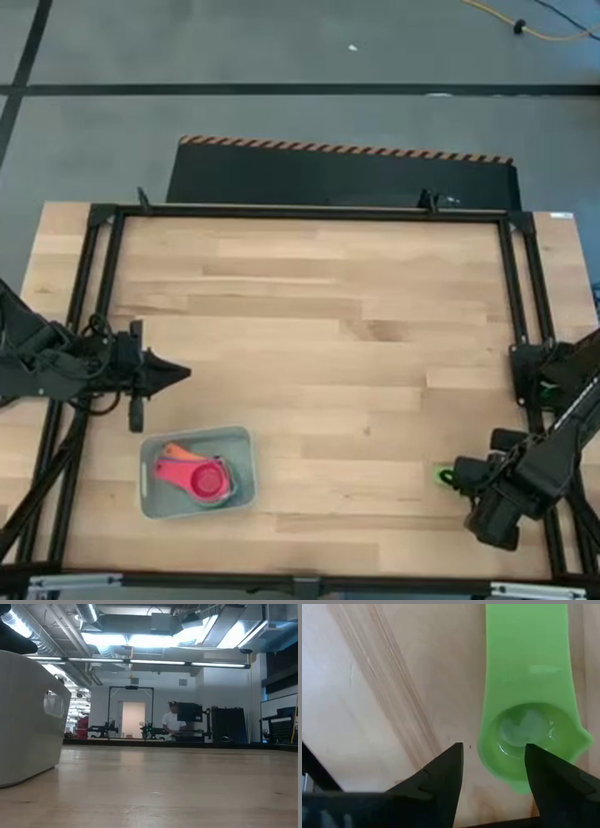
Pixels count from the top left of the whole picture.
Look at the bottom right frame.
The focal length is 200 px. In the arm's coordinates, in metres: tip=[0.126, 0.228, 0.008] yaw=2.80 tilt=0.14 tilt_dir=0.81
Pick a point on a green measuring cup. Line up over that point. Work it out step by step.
Green measuring cup: at (530, 731)
Where the gripper would land: (496, 744)
Error right in the picture: about 0.019 m
Error up in the picture: about 0.007 m
Picture right, in the arm's axes = (cos(yaw), sin(yaw)) = (cos(2.80), sin(2.80)) = (-0.942, 0.335)
Picture up, in the arm's axes = (-sin(yaw), cos(yaw)) = (-0.335, -0.942)
Move = error right * picture right + error up * picture up = 0.019 * (-0.942, 0.335) + 0.007 * (-0.335, -0.942) = (-0.020, 0.000) m
Target = tip + move = (0.126, 0.228) + (-0.020, 0.000) = (0.106, 0.228) m
Distance to move = sqrt((-0.020)^2 + 0.000^2) = 0.02000 m
Lined up already (within 0.02 m)? 0.02000 >= 0.02, so no
